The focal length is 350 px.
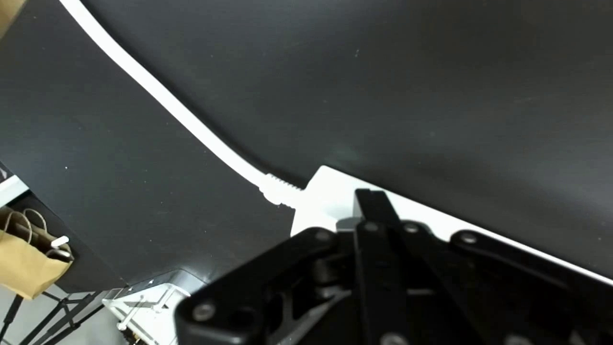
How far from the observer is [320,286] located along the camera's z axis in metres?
0.124

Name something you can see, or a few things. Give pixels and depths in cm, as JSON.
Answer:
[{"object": "paper bag", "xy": [28, 263], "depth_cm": 109.1}, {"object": "strip", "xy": [321, 189], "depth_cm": 20.9}]

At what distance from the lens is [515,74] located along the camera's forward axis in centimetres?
15.1

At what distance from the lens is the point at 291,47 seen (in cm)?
18.1

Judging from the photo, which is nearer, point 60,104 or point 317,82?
point 317,82

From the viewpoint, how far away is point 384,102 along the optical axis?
0.594ft

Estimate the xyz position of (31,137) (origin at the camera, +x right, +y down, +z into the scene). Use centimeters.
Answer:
(-25.9, -3.5, 33.0)

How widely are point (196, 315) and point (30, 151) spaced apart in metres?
0.364

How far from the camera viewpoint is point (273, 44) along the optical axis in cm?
18.4

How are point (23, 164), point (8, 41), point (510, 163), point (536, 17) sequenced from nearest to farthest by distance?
point (536, 17)
point (510, 163)
point (8, 41)
point (23, 164)

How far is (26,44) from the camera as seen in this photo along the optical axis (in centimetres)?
25.4

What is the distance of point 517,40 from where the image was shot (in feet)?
0.471

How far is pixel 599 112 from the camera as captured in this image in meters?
0.149

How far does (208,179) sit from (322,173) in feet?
0.333

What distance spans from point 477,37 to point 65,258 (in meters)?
1.365

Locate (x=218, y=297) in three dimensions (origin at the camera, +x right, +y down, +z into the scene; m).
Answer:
(-0.023, 0.031, 0.090)

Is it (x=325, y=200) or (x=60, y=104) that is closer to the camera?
(x=325, y=200)

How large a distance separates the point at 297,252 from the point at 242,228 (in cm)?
19.3
